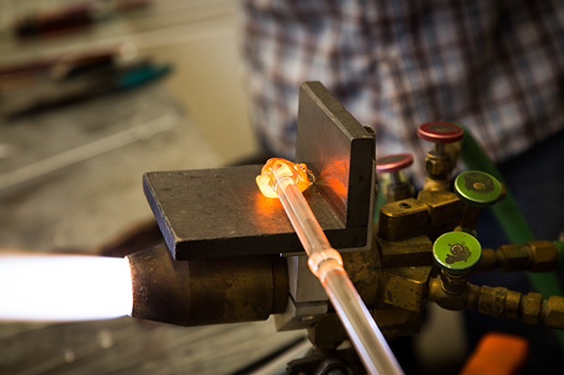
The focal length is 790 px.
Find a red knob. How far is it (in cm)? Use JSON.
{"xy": [440, 133], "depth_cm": 44.1}
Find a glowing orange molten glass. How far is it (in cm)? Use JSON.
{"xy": [282, 173], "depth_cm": 40.1}
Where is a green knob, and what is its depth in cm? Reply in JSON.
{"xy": [457, 252], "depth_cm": 38.9}
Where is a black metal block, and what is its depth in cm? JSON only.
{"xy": [260, 217], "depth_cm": 39.2}
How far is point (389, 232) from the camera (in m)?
0.413
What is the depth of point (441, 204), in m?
0.423
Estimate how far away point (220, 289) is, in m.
0.400
